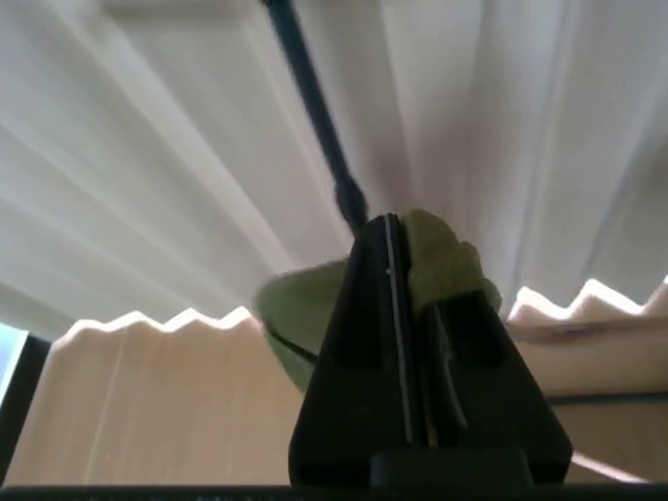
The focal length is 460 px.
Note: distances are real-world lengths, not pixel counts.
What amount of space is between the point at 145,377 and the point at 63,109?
1026 millimetres

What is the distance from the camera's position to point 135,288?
1282 millimetres

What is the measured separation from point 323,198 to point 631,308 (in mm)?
876

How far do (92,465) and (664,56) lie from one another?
65.01 inches

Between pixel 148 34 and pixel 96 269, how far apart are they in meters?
0.801

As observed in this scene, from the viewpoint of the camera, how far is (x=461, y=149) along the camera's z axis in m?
0.736

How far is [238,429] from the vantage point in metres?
1.315

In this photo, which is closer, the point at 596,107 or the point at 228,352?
the point at 596,107

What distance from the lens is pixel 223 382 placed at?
4.581 ft

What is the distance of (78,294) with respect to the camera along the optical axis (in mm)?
1360

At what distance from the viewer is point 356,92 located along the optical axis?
2.081ft

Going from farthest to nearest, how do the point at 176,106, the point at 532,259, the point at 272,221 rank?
the point at 532,259 → the point at 272,221 → the point at 176,106

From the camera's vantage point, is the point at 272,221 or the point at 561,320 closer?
the point at 272,221

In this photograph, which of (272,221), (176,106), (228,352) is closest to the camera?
(176,106)

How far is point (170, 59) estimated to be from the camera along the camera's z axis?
562mm

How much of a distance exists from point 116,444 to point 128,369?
0.224m

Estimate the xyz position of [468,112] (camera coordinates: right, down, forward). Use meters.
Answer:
(0.194, -0.201, 0.653)

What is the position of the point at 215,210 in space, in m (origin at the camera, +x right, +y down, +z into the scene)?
(-0.238, -0.081, 0.946)

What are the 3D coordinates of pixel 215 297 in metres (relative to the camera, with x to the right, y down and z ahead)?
(-0.322, 0.126, 1.279)

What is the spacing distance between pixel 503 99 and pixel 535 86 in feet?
0.176

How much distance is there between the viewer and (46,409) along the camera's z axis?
1524mm

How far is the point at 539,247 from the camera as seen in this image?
98.8 cm
